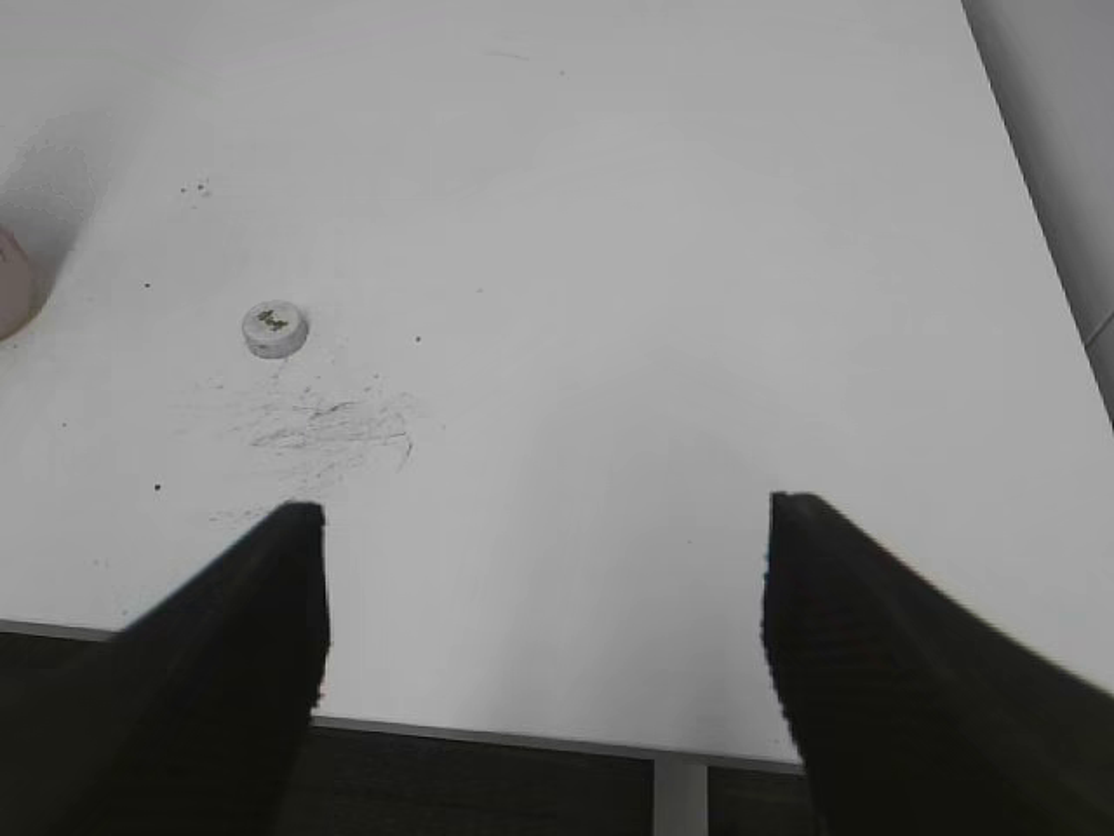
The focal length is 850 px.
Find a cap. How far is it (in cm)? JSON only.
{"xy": [274, 328], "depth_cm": 42.3}
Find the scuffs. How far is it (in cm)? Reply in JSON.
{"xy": [322, 424], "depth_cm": 40.5}
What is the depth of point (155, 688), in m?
0.075
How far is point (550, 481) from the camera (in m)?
0.391
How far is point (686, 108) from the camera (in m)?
0.549
